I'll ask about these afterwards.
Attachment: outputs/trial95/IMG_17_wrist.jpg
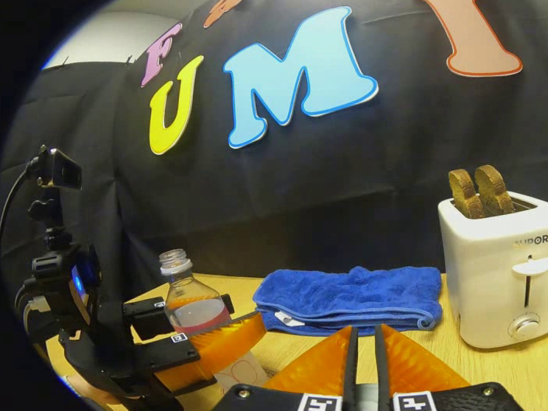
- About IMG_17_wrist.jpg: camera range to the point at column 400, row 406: 4.2 centimeters
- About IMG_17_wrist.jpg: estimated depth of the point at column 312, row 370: 8.1 centimeters
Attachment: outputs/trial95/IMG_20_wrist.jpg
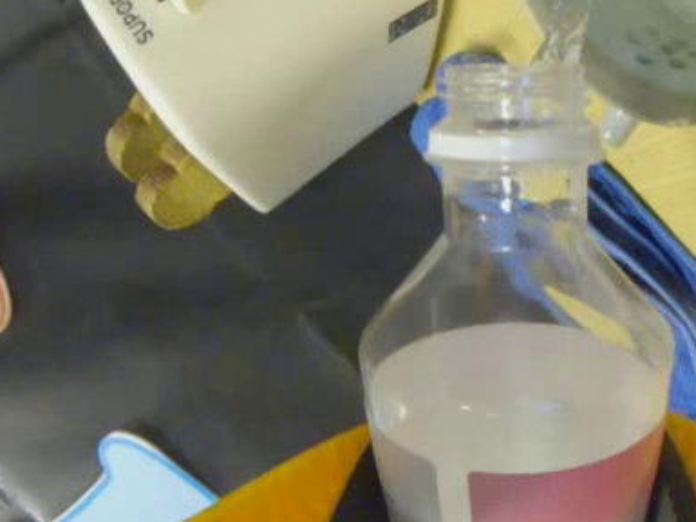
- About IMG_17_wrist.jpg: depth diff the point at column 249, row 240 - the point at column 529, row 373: 51.2 centimeters
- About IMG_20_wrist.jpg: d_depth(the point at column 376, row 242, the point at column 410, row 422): 34.3 centimeters
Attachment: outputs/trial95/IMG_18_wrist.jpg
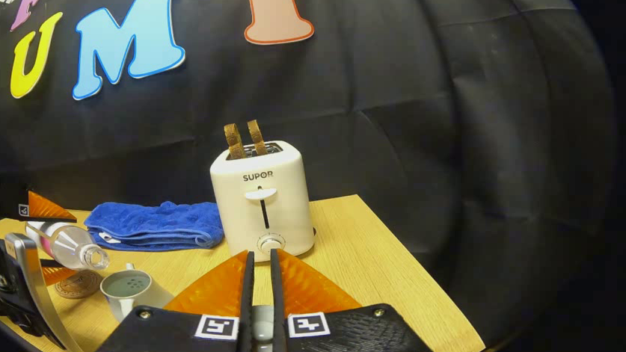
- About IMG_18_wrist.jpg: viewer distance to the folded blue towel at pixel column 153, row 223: 37.2 centimeters
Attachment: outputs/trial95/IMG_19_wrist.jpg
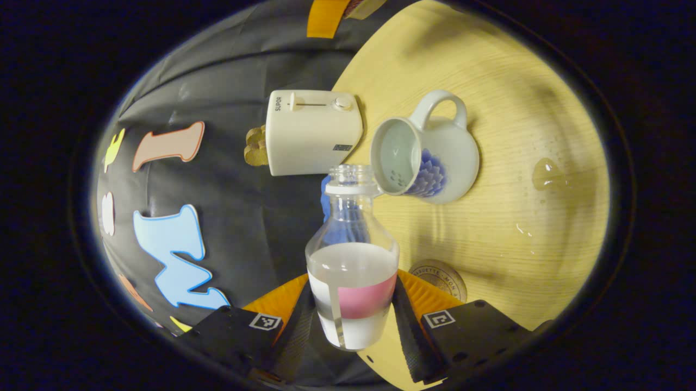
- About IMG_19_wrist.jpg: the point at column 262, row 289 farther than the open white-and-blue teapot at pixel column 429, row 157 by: 26.2 centimeters
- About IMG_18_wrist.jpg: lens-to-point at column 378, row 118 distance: 49.2 centimeters
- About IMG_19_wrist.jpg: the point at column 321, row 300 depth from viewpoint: 9.3 centimeters
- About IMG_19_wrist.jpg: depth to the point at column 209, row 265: 30.9 centimeters
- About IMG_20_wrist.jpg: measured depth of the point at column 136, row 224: 43.2 centimeters
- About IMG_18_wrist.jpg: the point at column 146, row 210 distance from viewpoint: 43.2 centimeters
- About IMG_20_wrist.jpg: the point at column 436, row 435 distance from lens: 9.7 centimeters
